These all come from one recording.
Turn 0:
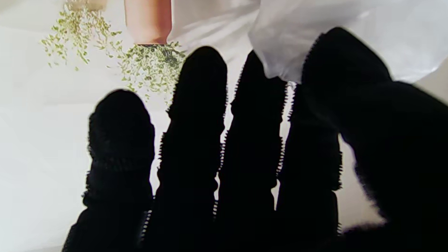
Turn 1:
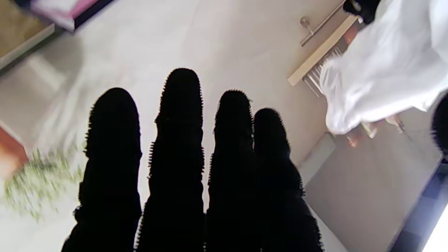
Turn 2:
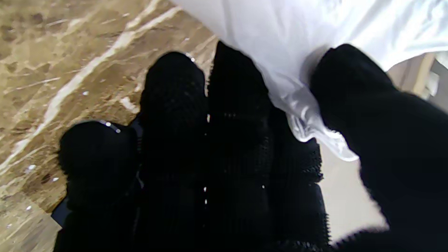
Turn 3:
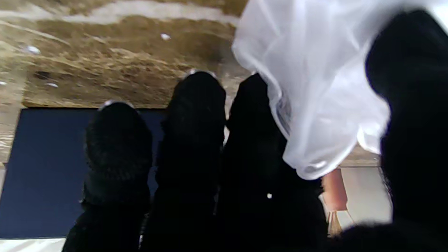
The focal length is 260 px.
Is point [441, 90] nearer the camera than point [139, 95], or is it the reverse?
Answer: Point [441, 90].
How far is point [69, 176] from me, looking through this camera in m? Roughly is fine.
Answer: 0.15 metres or so.
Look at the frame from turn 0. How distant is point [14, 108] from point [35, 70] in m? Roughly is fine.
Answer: Roughly 0.09 metres.
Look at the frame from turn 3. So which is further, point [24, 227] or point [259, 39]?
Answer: Point [24, 227] is further.
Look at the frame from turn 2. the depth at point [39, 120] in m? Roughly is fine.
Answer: The camera is 0.13 metres from point [39, 120].
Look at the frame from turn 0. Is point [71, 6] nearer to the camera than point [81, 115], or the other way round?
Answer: Point [71, 6] is the nearer one.
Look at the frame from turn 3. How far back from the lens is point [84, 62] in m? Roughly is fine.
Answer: 0.11 metres or so.
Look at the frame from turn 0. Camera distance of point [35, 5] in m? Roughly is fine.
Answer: 0.46 metres.
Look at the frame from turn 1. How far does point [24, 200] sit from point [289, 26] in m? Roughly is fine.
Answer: 0.75 metres or so.
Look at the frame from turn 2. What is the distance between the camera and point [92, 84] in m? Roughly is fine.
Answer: Looks like 0.15 metres.
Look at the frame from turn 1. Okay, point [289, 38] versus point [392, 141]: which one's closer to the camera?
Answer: Closer: point [289, 38]
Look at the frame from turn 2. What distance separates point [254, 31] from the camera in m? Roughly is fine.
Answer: Its depth is about 0.10 metres.
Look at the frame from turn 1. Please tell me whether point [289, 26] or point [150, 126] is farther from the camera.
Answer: Point [289, 26] is farther.
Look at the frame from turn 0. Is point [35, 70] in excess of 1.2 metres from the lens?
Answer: no
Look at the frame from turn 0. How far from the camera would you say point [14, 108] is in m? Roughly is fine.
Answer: 0.52 metres or so.
